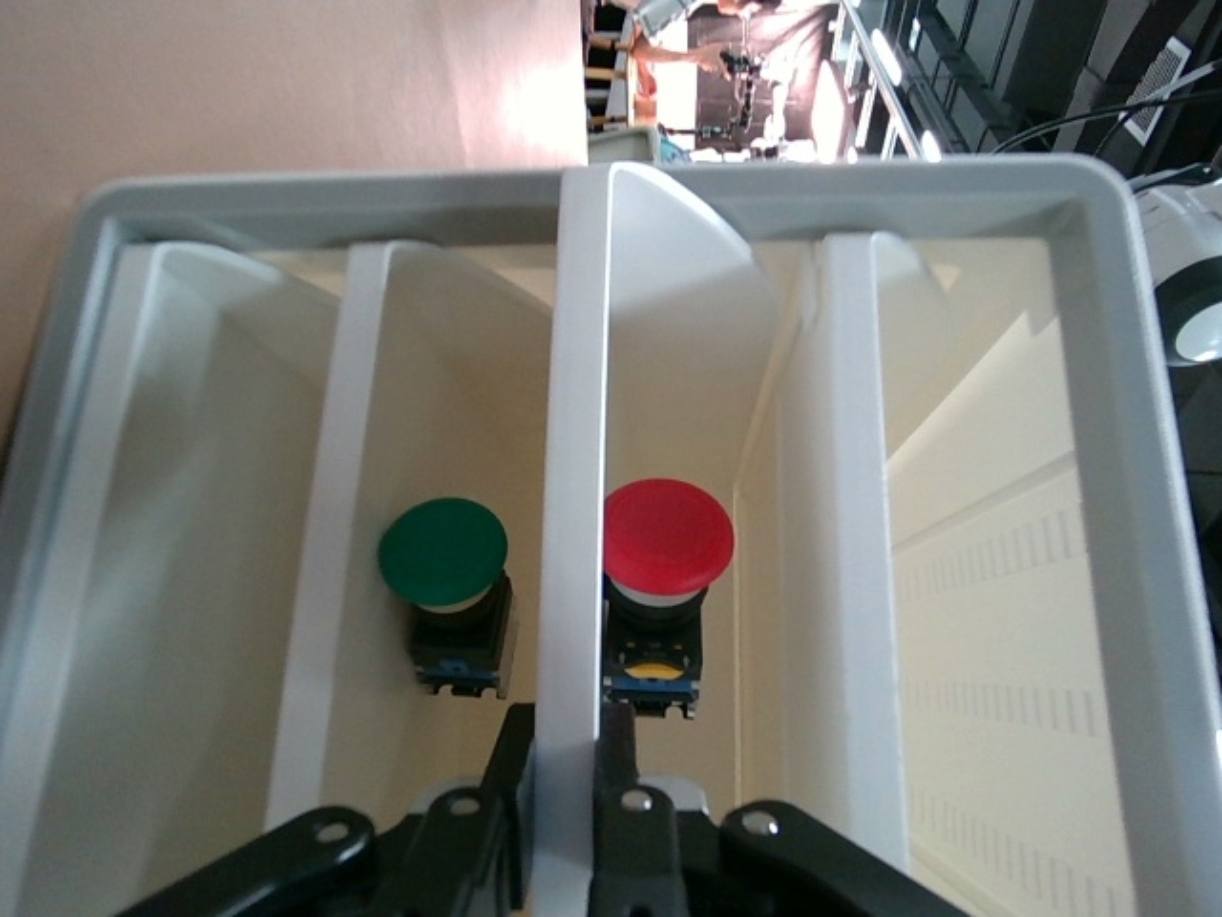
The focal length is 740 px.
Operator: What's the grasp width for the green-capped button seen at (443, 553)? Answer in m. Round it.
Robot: 0.04 metres
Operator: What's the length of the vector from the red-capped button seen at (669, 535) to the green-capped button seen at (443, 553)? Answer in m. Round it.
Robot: 0.07 metres
